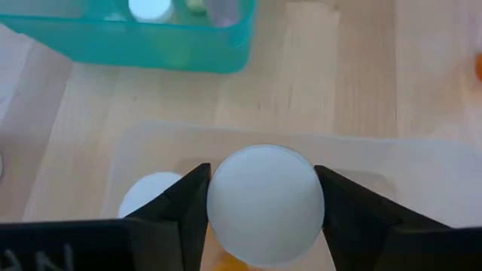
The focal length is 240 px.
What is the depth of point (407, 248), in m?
0.053
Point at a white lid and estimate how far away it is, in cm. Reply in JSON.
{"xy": [266, 200], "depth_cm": 9.9}
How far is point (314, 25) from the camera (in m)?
0.225
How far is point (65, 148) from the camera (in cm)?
20.8
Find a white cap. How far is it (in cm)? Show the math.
Location: (153, 11)
Endpoints: (130, 11), (173, 11)
Size in pixels = 173 - 130 = 43 px
Real size: about 2.7 cm
Depth = focal length * real size / size in pixels = 240 * 2.7 / 43 = 15.1 cm
